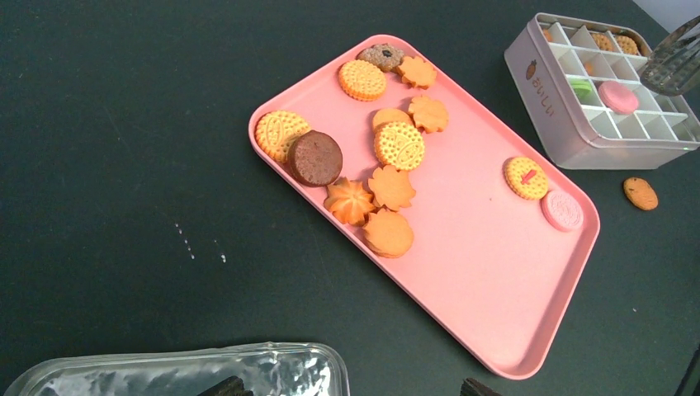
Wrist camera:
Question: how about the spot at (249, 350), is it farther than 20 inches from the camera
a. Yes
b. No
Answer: b

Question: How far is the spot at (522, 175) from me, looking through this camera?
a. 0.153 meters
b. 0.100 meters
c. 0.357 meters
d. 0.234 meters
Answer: c

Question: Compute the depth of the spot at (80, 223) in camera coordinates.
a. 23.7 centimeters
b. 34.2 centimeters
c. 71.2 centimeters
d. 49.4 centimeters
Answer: a

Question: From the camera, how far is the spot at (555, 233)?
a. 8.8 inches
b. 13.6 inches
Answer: b

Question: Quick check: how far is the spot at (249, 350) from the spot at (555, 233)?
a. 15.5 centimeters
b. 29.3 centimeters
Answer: b

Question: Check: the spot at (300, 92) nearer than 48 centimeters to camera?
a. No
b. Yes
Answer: b

